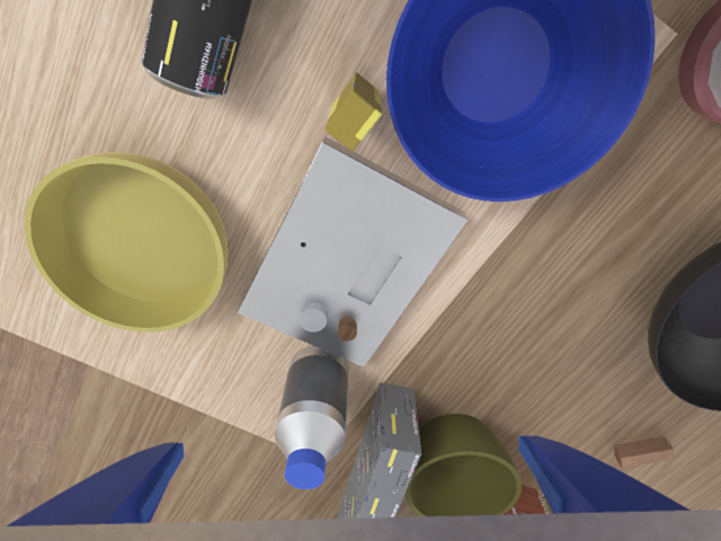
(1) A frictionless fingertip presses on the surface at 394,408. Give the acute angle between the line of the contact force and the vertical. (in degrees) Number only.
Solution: 90
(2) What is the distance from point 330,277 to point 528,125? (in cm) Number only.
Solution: 18.7
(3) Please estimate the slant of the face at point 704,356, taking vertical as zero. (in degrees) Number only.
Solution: 62
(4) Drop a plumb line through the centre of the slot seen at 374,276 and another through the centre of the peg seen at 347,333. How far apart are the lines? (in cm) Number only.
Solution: 5.4
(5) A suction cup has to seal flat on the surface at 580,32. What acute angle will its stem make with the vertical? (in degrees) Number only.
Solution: 53
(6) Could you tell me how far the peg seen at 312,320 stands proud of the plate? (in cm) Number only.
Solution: 1.0
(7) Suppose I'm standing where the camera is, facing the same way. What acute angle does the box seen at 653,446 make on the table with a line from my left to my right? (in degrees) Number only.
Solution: 16
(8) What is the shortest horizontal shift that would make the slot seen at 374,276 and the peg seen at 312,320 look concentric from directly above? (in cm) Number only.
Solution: 6.4
